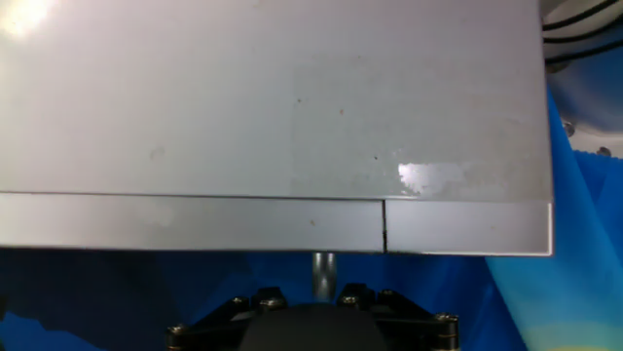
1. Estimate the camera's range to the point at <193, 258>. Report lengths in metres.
around 0.459 metres
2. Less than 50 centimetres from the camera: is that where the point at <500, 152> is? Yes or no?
yes
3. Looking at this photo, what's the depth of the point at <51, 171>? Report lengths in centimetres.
around 20.2 centimetres
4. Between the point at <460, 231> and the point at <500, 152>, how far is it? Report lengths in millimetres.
around 42 millimetres
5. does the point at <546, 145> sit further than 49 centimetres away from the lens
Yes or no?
no
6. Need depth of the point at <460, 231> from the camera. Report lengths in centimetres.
around 20.2 centimetres
